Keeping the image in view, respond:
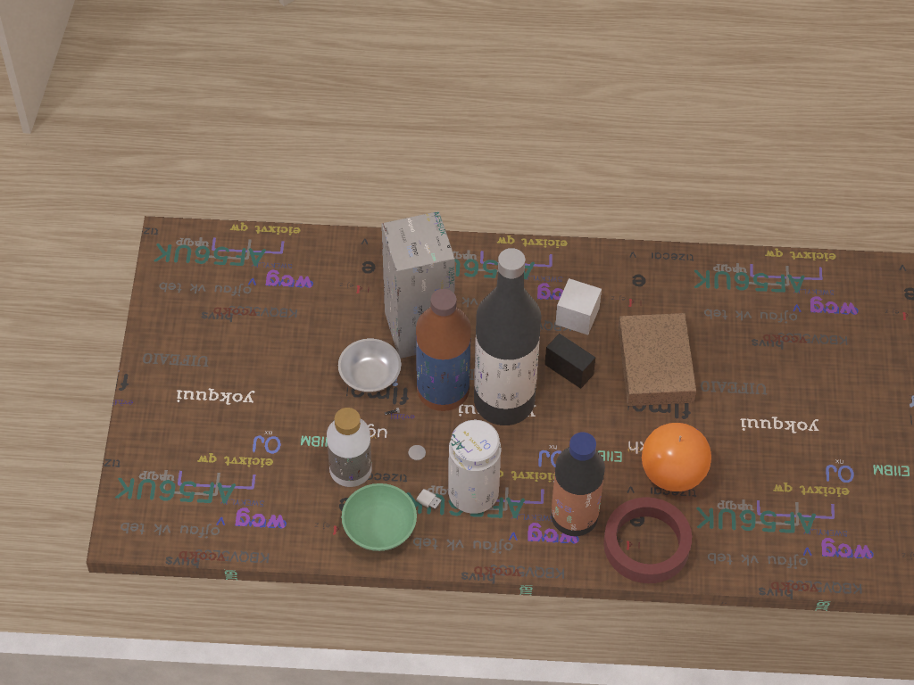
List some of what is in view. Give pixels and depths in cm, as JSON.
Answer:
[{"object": "block", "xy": [569, 360], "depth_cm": 256.7}, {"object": "plug", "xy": [428, 499], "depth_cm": 249.7}]

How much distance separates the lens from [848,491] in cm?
251.7

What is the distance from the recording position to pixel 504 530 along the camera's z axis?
8.152 ft

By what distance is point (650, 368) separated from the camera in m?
2.576

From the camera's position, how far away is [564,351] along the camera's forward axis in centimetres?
257.4

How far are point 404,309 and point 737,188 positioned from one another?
1.281 m

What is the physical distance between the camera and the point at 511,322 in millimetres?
2393

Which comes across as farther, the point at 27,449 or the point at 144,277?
the point at 27,449

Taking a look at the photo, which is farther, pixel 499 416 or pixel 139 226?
pixel 139 226

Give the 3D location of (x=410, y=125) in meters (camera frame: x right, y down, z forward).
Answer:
(-0.084, -0.390, 3.728)

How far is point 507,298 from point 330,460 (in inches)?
12.04

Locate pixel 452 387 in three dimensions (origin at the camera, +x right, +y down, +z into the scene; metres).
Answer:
(-0.006, 0.055, 2.532)

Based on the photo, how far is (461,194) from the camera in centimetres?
364.4

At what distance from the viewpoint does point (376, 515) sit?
8.167 ft

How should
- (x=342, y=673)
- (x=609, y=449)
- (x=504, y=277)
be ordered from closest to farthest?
(x=342, y=673), (x=504, y=277), (x=609, y=449)

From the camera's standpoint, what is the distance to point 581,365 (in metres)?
2.564

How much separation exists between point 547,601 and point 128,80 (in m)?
1.277

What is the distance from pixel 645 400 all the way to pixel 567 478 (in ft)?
0.767
